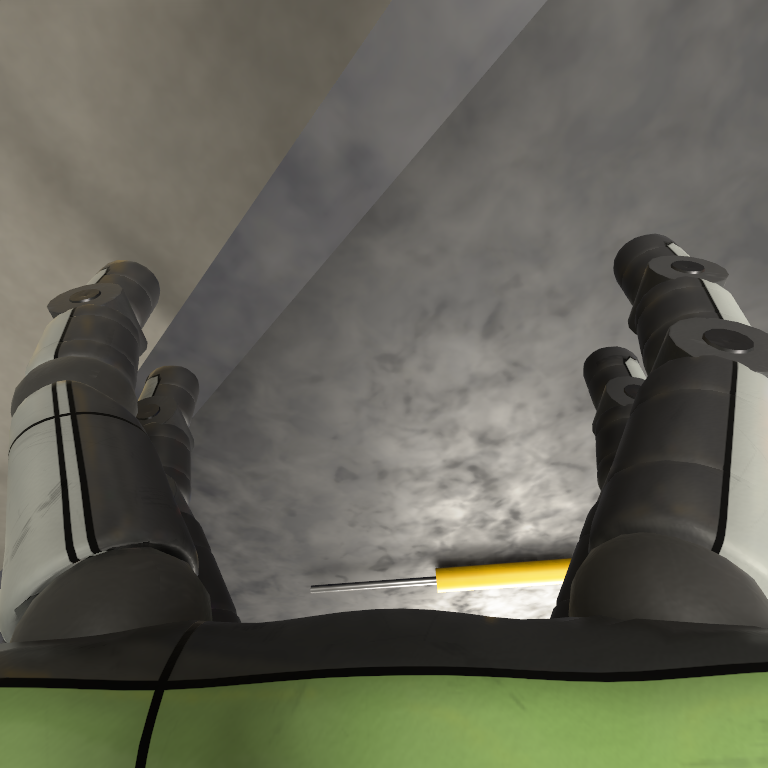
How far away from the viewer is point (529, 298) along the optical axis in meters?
0.332

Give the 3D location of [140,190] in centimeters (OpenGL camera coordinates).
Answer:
(-61.6, 48.9, -107.5)

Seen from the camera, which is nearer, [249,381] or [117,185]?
[249,381]

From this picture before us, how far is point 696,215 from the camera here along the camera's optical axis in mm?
294

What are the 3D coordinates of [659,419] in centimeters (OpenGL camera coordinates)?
(3.9, -0.5, -6.0)

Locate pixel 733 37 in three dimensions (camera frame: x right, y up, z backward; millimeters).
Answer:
(194, 192, -236)

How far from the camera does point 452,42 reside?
19.3 cm

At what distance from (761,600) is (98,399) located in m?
0.088

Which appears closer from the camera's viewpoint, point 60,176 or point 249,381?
point 249,381

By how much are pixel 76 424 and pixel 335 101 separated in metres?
0.205

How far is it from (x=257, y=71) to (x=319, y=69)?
0.445ft

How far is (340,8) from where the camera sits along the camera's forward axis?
2.840 feet

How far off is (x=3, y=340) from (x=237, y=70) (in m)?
1.118

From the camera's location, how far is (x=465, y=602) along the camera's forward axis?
0.634 meters

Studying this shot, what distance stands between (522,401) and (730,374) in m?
0.341

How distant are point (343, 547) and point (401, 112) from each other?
48.2cm

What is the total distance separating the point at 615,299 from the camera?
333 millimetres

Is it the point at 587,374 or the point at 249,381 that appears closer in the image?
the point at 587,374

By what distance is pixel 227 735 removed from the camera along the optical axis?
28 millimetres

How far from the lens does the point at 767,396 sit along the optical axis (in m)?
0.062

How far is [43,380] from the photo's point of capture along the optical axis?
0.073m

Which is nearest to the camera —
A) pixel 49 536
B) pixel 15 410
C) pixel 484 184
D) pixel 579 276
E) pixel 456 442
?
pixel 49 536

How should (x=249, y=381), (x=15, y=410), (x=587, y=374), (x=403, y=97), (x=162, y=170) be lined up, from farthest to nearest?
1. (x=162, y=170)
2. (x=249, y=381)
3. (x=403, y=97)
4. (x=587, y=374)
5. (x=15, y=410)
